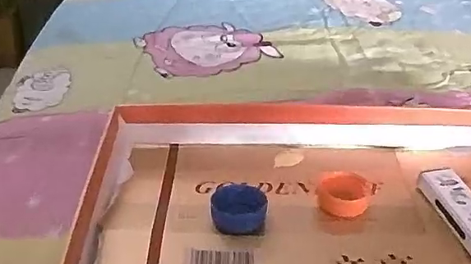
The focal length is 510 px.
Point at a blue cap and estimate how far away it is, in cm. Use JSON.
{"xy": [239, 210], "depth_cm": 26.8}
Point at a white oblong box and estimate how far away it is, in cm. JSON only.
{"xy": [468, 228], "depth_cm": 25.6}
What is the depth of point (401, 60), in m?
0.44
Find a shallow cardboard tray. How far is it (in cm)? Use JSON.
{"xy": [94, 207], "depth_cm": 26.5}
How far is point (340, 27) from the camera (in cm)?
49.1
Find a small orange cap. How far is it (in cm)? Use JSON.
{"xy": [344, 195], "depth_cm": 29.2}
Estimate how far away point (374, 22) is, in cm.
50.8
